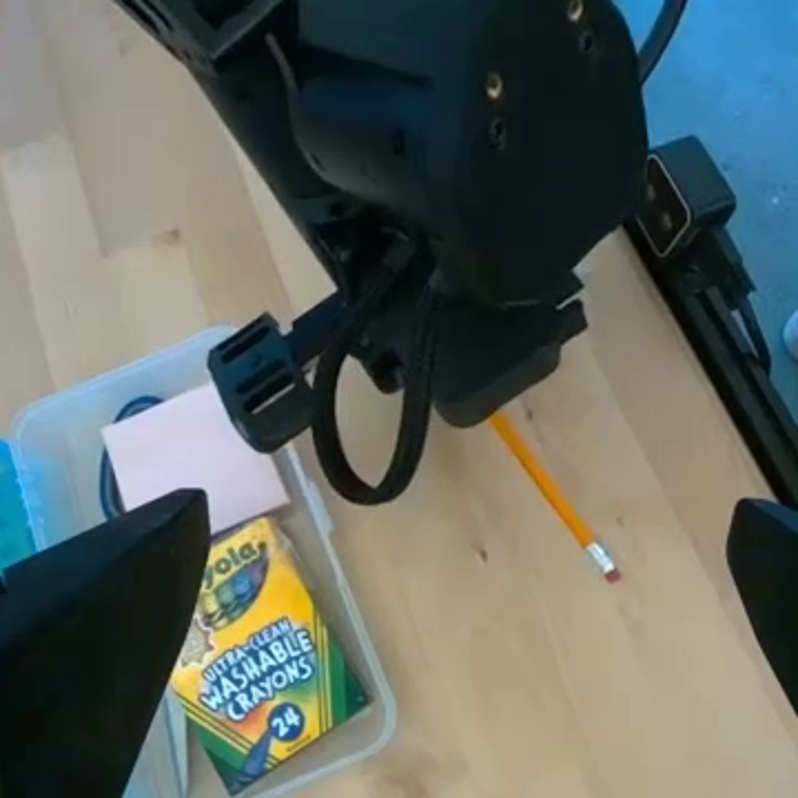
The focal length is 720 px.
Seen from the camera, the green-yellow crayon box at (256, 655) lies at a depth of 31.6 cm.
To bring the tool in line with the green-yellow crayon box at (256, 655), nudge it left.
To line up on the green-yellow crayon box at (256, 655), the camera view shows the gripper should go down.
